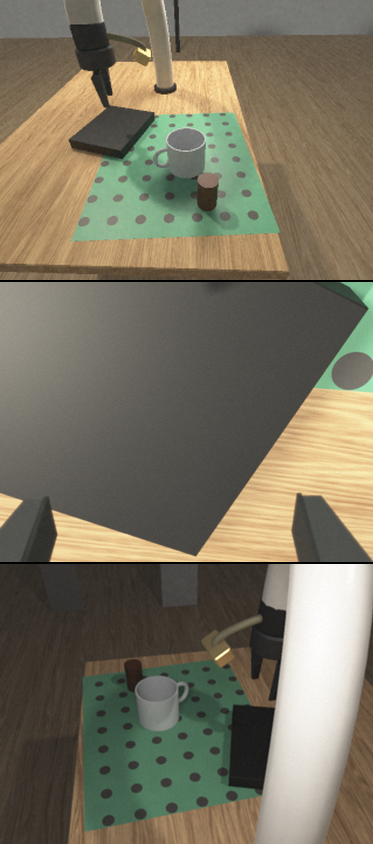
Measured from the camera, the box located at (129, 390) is 0.23 meters away.
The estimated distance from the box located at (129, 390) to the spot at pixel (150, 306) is 0.04 meters.
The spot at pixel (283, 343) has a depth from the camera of 0.21 meters.
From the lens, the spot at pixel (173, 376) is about 0.22 meters away.
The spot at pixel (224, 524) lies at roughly 0.31 meters from the camera.
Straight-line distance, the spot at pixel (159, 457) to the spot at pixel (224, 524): 0.09 meters.
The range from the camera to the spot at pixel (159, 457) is 0.25 meters.
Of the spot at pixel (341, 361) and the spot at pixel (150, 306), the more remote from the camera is the spot at pixel (341, 361).
